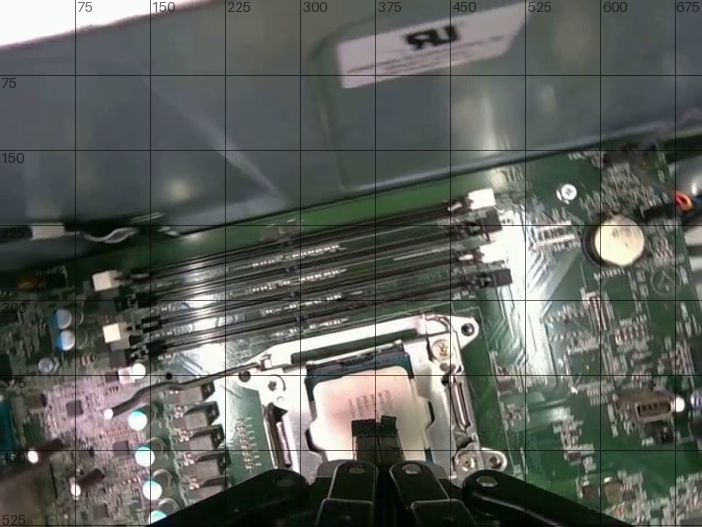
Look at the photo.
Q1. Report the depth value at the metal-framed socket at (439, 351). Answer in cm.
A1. It's 17.4 cm away.

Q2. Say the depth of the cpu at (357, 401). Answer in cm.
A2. That's 17.2 cm.

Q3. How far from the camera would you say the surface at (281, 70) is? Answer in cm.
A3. Roughly 6.9 cm.

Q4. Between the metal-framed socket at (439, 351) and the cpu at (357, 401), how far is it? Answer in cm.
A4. Roughly 3.8 cm.

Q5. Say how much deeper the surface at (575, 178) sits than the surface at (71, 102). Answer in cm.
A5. Around 11.1 cm deeper.

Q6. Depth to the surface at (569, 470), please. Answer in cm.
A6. Approximately 17.8 cm.

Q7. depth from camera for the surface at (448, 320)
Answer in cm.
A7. Roughly 17.6 cm from the viewpoint.

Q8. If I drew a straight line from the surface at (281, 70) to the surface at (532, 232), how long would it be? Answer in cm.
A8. roughly 14.1 cm

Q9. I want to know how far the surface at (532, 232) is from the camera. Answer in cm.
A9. About 17.9 cm from the camera.

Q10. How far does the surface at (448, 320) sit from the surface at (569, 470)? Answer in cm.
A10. That's roughly 8.1 cm.

